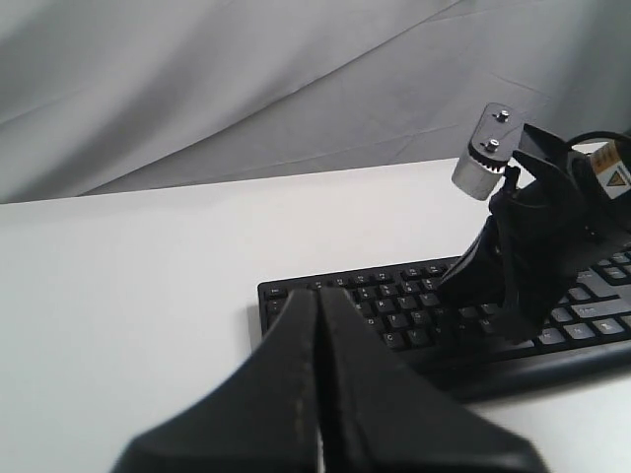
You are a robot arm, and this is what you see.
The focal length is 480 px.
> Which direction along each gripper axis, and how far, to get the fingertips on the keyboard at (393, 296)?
Right by 2.5 inches / down by 5.0 inches / forward by 9.5 inches
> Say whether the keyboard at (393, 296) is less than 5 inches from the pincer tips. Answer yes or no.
No
